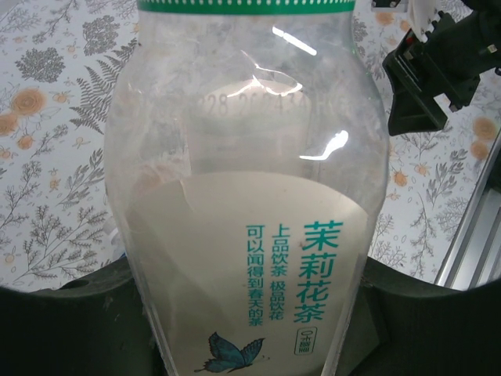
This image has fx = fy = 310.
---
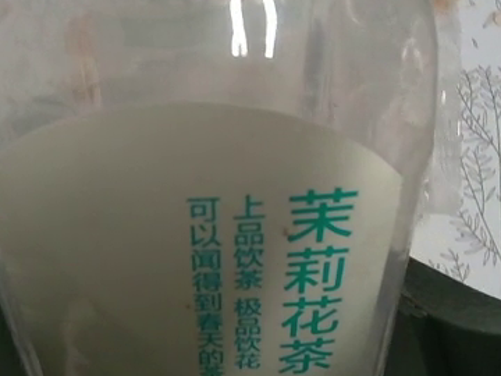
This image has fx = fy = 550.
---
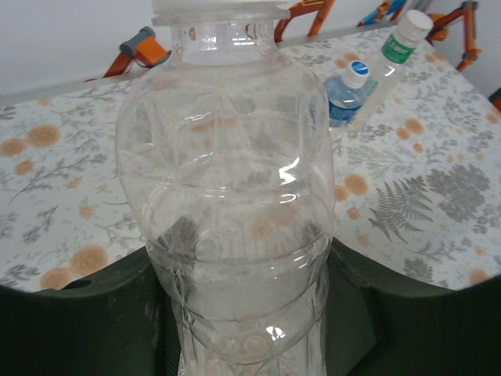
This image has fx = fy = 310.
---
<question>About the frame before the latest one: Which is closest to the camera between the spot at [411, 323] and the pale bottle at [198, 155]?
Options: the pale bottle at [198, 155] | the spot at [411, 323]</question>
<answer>the pale bottle at [198, 155]</answer>
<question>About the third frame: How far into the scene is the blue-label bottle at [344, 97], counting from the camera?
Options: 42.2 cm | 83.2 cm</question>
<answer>42.2 cm</answer>
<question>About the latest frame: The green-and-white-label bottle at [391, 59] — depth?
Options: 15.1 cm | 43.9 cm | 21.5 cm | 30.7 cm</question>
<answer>43.9 cm</answer>
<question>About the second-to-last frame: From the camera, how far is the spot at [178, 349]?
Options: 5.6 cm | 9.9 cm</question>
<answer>5.6 cm</answer>
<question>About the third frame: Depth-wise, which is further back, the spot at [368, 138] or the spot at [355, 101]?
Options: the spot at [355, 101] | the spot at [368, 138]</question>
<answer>the spot at [368, 138]</answer>
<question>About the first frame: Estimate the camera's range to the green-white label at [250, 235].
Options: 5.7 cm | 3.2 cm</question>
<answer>5.7 cm</answer>
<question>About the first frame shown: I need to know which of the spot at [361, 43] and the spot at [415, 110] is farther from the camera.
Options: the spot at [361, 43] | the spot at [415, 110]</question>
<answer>the spot at [361, 43]</answer>
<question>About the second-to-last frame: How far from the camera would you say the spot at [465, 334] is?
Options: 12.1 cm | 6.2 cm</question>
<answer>6.2 cm</answer>
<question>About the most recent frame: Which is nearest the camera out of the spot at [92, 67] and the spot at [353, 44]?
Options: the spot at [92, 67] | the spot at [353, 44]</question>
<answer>the spot at [92, 67]</answer>
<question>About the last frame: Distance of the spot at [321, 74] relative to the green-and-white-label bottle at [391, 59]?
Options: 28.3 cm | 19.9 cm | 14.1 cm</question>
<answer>19.9 cm</answer>
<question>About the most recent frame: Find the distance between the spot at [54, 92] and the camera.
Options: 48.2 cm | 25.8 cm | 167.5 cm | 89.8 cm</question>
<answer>48.2 cm</answer>
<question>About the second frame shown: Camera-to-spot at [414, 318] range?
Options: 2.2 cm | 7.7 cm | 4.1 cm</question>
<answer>7.7 cm</answer>
